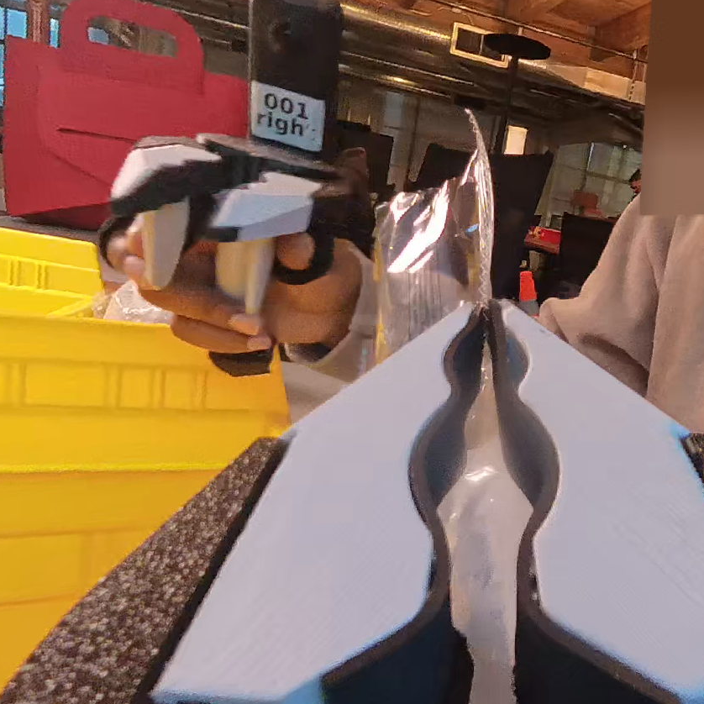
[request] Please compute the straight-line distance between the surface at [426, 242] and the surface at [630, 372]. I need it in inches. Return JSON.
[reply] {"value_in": 11.5}
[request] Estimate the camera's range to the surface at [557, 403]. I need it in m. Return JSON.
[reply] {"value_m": 0.099}
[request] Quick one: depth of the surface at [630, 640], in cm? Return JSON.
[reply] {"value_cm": 6.3}
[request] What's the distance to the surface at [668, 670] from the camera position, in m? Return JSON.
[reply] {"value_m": 0.059}
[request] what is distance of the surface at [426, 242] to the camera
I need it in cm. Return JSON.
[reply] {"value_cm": 17.2}
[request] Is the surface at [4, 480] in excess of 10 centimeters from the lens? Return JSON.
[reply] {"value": true}
